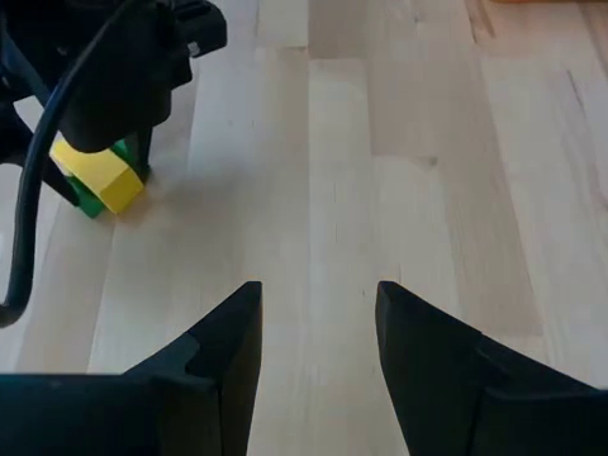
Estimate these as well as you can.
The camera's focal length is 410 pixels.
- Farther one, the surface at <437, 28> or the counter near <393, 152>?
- The more distant is the surface at <437, 28>.
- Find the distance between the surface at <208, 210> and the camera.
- Maybe 0.292 m.
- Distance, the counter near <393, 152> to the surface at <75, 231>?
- It comes to 0.242 m.
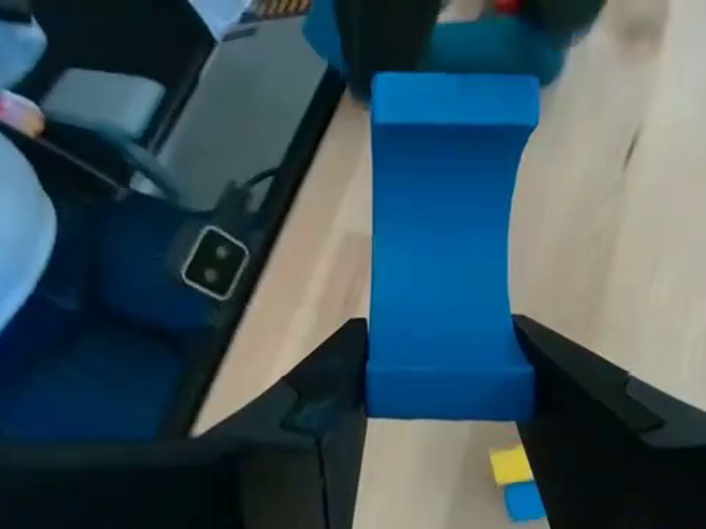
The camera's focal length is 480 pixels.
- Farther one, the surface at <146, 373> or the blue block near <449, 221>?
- The more distant is the surface at <146, 373>.
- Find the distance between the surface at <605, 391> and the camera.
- Maybe 0.066 m.
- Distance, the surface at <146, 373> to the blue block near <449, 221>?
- It comes to 0.721 m.
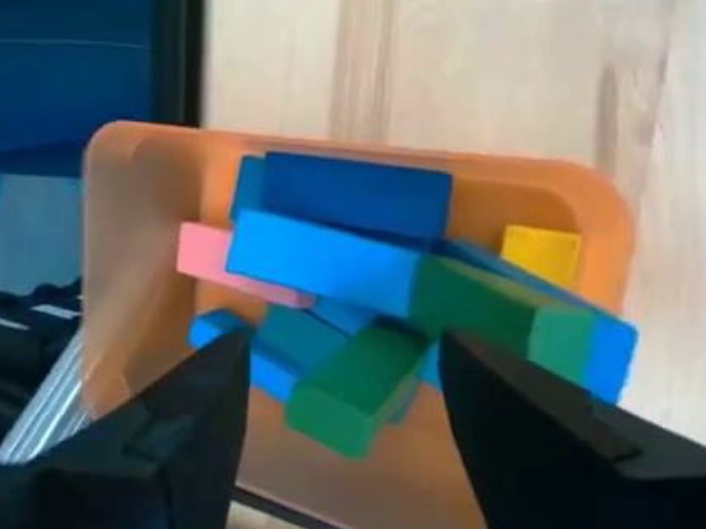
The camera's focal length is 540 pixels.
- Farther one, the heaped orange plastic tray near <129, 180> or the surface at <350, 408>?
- The more distant is the heaped orange plastic tray near <129, 180>.
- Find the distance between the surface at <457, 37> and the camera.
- Maybe 0.206 m.
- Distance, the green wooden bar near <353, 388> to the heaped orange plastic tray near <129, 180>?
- It comes to 0.126 m.
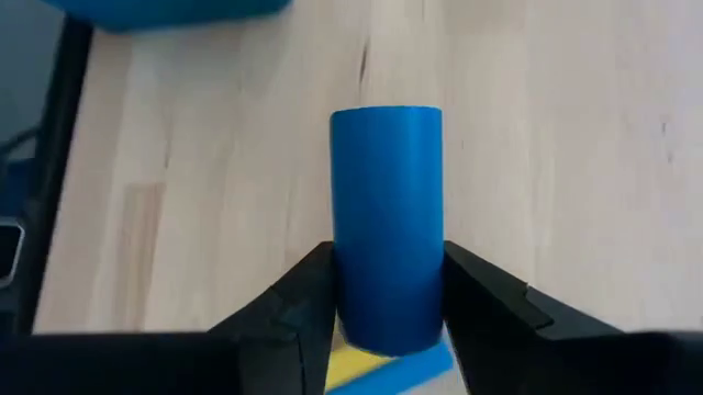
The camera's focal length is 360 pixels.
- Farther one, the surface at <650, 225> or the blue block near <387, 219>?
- The more distant is the surface at <650, 225>.
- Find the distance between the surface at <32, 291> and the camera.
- Maybe 0.255 m.
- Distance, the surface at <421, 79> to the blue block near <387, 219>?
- It comes to 0.162 m.
